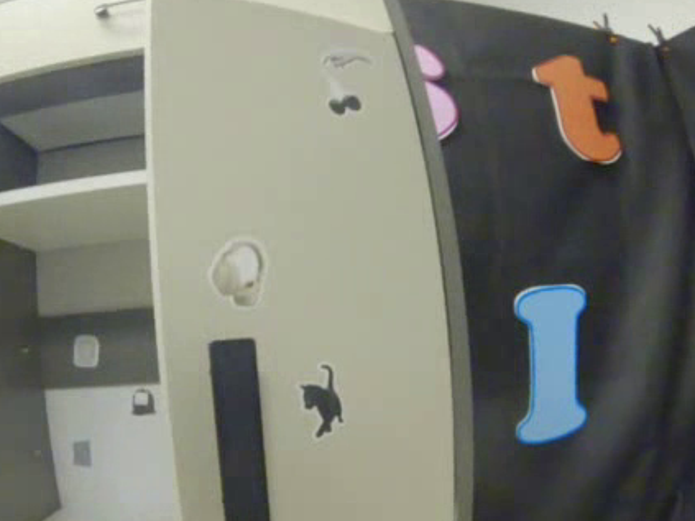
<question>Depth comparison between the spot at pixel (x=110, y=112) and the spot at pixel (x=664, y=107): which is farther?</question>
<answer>the spot at pixel (x=664, y=107)</answer>
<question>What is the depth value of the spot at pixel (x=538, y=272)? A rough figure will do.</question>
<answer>91 cm</answer>
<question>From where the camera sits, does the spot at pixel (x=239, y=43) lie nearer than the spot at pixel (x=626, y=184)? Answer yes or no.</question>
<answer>yes</answer>
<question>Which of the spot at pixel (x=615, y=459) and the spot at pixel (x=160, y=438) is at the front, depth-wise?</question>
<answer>the spot at pixel (x=160, y=438)</answer>
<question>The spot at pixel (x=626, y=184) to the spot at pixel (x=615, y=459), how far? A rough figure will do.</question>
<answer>62 cm</answer>
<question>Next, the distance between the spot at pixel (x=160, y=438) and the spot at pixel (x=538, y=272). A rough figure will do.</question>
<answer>71 cm</answer>
